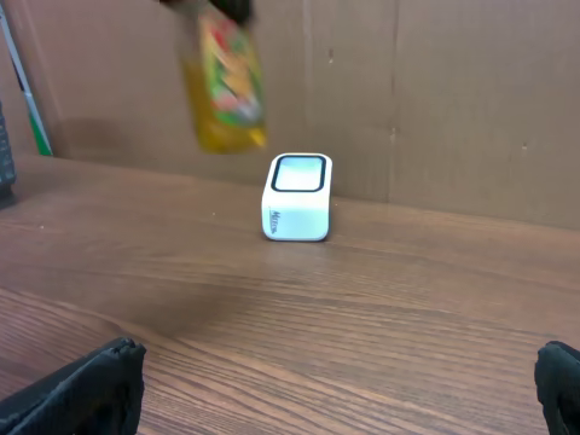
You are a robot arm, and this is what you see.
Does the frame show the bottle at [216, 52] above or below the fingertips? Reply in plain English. The bottle at [216, 52] appears above the fingertips in the frame.
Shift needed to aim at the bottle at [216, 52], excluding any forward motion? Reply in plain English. 10.1 centimetres left and 6.1 centimetres up, roughly.
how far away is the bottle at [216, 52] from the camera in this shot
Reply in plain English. Depth: 29.3 centimetres.
